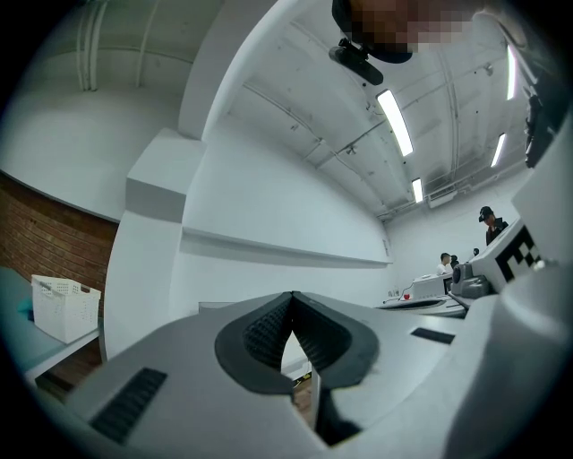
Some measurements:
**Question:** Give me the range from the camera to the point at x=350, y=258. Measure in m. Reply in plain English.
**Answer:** The point at x=350, y=258 lies at roughly 2.000 m from the camera.

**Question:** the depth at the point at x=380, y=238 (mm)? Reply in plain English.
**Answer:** The estimated depth of the point at x=380, y=238 from the camera is 3449 mm.

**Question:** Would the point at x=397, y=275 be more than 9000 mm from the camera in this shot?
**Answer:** No.

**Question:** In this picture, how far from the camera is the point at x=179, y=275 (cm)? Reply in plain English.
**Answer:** The point at x=179, y=275 lies at roughly 74.9 cm from the camera.

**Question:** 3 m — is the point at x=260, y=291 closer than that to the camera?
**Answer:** Yes.

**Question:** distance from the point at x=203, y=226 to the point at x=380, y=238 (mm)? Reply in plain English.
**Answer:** From the point at x=203, y=226 to the point at x=380, y=238 it is 4184 mm.

